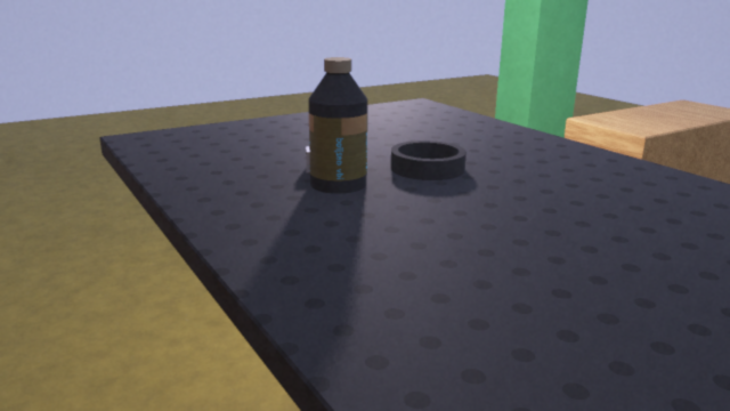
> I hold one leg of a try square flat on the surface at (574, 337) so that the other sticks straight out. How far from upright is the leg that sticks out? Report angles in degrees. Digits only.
0
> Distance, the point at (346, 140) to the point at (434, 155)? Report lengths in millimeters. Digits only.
179
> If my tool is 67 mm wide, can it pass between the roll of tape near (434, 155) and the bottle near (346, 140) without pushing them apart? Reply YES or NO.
NO.
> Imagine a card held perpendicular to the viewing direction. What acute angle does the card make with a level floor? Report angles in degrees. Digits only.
69
